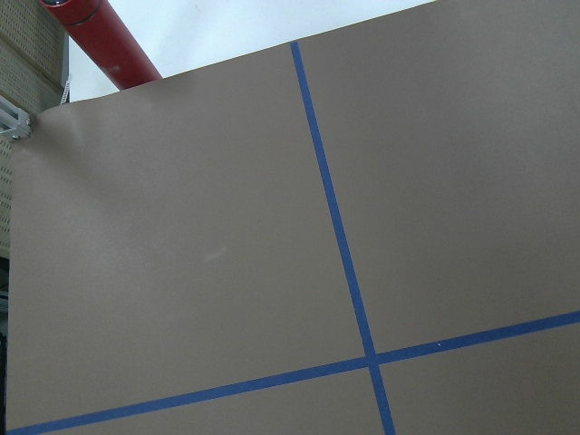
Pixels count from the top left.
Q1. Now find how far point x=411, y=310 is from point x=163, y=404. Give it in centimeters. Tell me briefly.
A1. Approximately 27 centimetres.

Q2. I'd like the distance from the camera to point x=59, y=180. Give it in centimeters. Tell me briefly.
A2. I'd estimate 53 centimetres.

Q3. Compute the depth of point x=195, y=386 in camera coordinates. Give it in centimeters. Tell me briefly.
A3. I'd say 43 centimetres.

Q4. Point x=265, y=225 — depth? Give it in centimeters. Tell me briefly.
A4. Around 47 centimetres.

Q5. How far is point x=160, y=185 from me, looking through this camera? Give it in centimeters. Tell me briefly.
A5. That's 51 centimetres.

